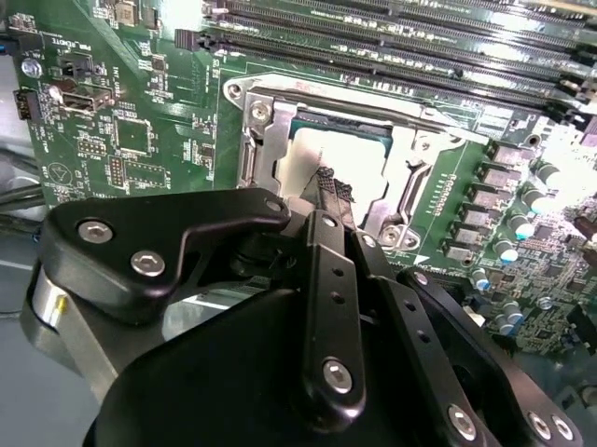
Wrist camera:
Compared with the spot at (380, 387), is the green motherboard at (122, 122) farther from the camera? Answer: Yes.
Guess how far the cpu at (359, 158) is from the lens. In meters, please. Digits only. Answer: 0.156
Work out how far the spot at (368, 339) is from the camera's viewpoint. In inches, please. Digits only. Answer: 3.4
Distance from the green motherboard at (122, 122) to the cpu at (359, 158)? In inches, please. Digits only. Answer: 4.2
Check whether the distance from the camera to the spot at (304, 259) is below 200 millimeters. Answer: Yes.
